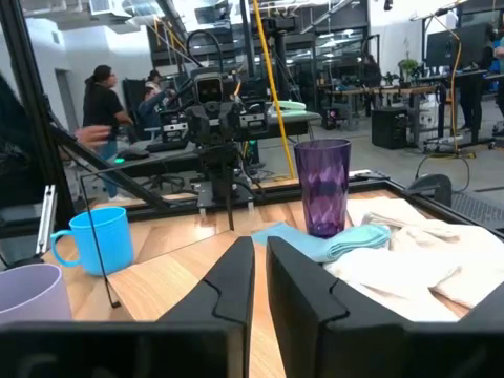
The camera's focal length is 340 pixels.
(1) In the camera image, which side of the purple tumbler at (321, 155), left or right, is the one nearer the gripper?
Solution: Left.
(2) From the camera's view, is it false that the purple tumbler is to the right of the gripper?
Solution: No.
